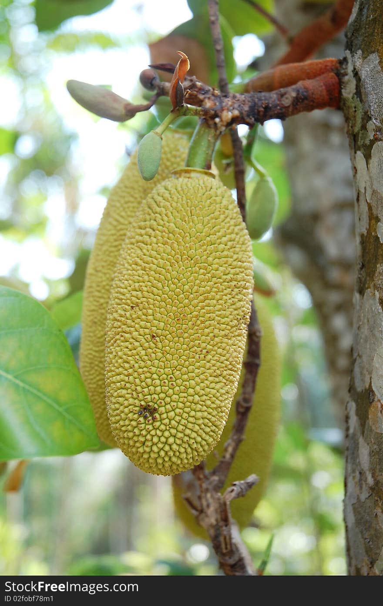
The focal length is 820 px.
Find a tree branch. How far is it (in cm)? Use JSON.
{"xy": [263, 102], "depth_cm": 76.5}
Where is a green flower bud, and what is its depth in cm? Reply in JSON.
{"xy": [102, 101], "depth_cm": 75.2}
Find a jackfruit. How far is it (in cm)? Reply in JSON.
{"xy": [106, 264], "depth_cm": 84.7}
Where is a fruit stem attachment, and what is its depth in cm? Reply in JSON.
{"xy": [202, 146], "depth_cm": 77.9}
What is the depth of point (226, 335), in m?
0.69
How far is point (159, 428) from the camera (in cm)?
66.1
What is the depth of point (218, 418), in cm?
67.7
